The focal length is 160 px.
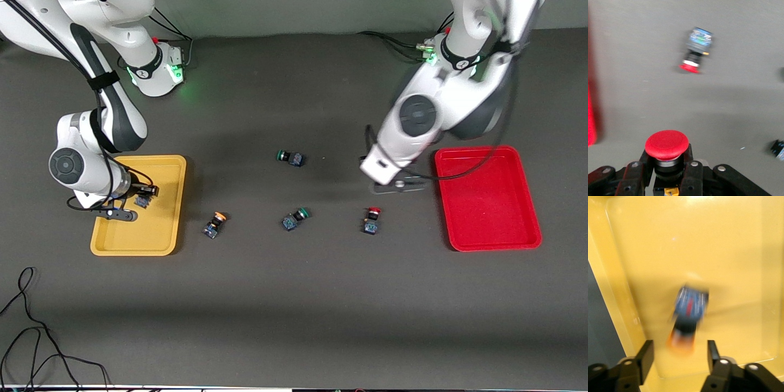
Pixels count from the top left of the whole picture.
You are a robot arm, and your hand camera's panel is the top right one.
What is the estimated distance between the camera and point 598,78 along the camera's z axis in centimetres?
33.2

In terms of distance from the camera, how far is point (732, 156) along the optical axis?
0.400 meters

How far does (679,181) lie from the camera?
0.130 m

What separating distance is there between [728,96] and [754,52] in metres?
0.102

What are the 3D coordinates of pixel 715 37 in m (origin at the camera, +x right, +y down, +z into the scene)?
(0.056, -0.116, 0.309)

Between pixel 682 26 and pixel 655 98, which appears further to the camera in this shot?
pixel 655 98

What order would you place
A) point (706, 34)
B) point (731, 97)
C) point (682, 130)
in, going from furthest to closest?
point (682, 130) → point (731, 97) → point (706, 34)

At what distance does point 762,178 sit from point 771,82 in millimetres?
264

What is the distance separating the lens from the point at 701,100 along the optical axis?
350 millimetres

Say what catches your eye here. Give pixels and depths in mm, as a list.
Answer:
- red-capped button (666,144): 130 mm

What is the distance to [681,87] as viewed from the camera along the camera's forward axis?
341 mm

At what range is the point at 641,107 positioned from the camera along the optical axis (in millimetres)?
355

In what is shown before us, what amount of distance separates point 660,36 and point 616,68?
11.3cm

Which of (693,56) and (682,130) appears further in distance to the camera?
(682,130)

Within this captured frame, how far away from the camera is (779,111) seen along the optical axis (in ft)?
1.181

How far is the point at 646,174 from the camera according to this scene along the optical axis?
123 mm

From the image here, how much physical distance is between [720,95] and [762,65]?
10.3 cm

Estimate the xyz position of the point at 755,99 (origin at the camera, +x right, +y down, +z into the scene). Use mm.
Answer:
(152, 3, 350)
